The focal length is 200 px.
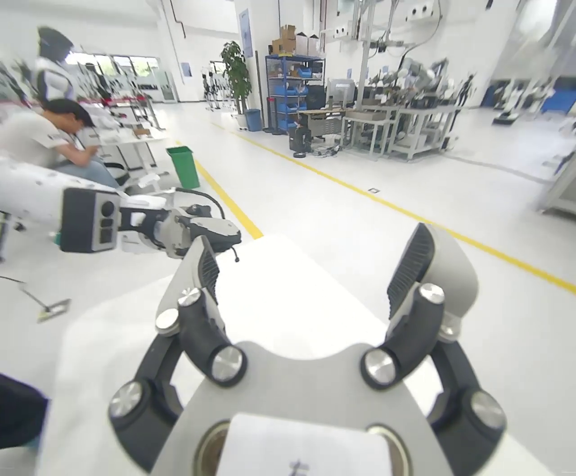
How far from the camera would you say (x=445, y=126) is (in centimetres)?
394.5

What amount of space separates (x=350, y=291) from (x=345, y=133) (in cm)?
383.4

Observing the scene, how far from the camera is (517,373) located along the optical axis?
98.4 centimetres

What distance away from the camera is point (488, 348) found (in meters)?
1.080

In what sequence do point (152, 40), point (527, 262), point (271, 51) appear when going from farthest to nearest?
point (152, 40) → point (271, 51) → point (527, 262)

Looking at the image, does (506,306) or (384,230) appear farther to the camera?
(384,230)

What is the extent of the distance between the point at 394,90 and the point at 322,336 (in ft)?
14.807

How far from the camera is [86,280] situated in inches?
56.48

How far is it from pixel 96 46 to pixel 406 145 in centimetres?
806.8

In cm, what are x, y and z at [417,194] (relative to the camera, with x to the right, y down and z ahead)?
(144.4, -36.9, 257.5)

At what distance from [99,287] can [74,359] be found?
1.369m

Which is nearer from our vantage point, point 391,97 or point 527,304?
point 527,304

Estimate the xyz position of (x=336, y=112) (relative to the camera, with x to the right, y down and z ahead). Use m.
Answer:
(0.616, -2.189, 3.958)

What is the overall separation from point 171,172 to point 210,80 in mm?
5256

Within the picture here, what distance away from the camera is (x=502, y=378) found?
3.172 ft

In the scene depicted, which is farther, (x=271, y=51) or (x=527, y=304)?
(x=271, y=51)

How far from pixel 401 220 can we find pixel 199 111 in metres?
7.562

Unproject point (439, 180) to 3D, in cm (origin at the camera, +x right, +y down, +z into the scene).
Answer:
(198.7, -62.9, 295.4)

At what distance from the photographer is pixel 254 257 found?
0.667m

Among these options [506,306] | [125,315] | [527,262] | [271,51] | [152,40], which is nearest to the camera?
[125,315]

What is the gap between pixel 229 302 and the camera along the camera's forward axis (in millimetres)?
527

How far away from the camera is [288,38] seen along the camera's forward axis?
4505 mm

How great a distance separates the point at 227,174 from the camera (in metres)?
3.066
